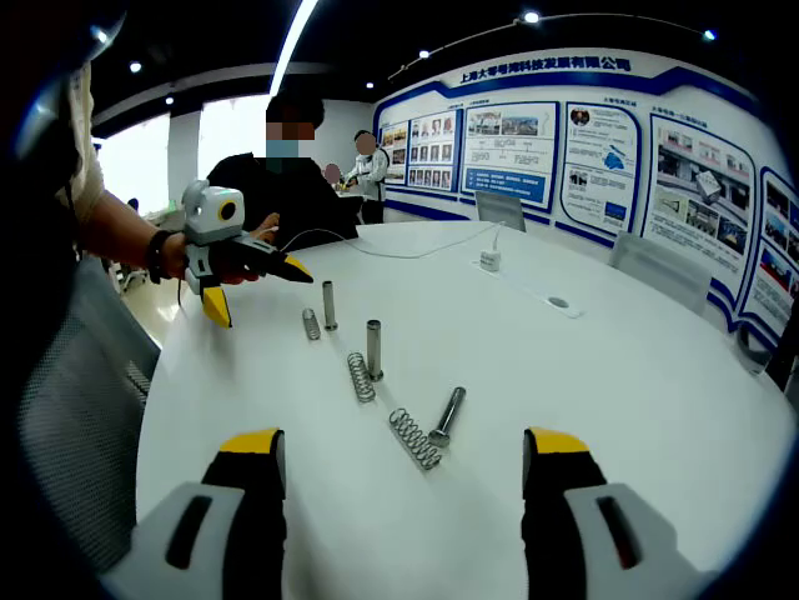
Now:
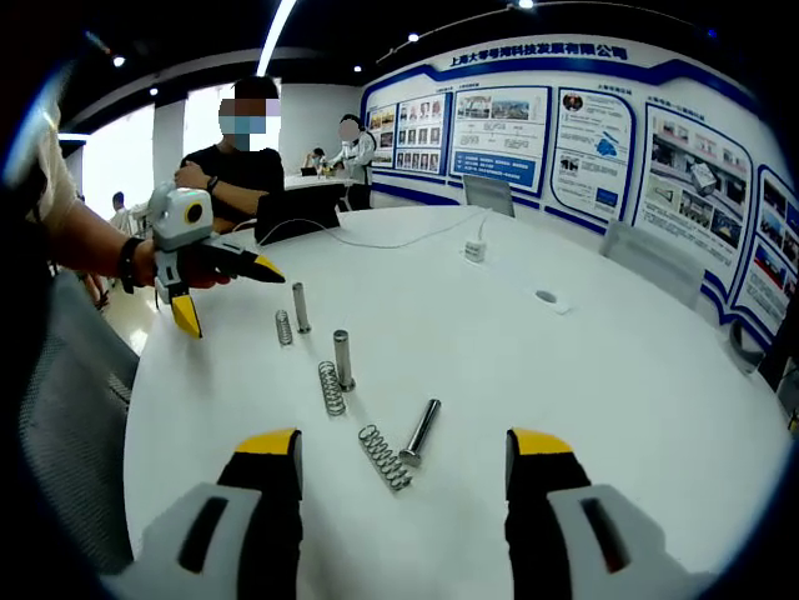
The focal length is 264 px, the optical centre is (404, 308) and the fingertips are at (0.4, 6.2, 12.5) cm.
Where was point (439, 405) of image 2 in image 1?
[464, 393]
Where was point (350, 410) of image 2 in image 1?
[379, 397]
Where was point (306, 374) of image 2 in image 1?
[333, 367]
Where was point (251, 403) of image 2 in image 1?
[279, 391]
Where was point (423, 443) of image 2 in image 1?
[451, 425]
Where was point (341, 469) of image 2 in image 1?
[371, 451]
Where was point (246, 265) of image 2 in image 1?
[276, 264]
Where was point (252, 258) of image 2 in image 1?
[282, 257]
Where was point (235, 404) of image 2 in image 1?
[259, 394]
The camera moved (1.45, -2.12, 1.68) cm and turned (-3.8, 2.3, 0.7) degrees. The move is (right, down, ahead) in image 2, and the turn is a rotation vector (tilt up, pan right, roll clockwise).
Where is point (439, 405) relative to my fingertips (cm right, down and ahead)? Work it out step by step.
Match in image 1: (464, 393)
Lens distortion: small
Without the rotation = (464, 393) rotated by (3.8, -2.3, -0.7) degrees = (453, 373)
Shift in y = 373 − 405 = -32 px
Pixels from centre = 373 − 308 = 65 px
Depth = (focal length × move down − pixels from centre × move ahead) / shift = (264 × (-2.12) − 65 × 1.68) / (-32) = (-559.68 − 109.2) / (-32) = -668.88 / (-32) = 20.9 cm
Right of the camera ≈ 2.9 cm
Down from the camera ≈ 8.1 cm
Offset = (right, down, depth) − fingertips = (2.9, 8.1, 20.9) − (0.4, 6.2, 12.5) = (2.5, 1.9, 8.4) cm
Between the fingers? no
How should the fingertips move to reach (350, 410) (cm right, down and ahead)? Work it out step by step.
Match in image 1: (379, 397)
Lens distortion: too large to triangulate
Depth by eye ≈ 20.1 cm
Right of the camera ≈ -4.4 cm
Down from the camera ≈ 8.3 cm
Offset = (right, down, depth) − fingertips = (-4.4, 8.3, 20.1) − (0.4, 6.2, 12.5) = (-4.8, 2.1, 7.6) cm
Between the fingers? no
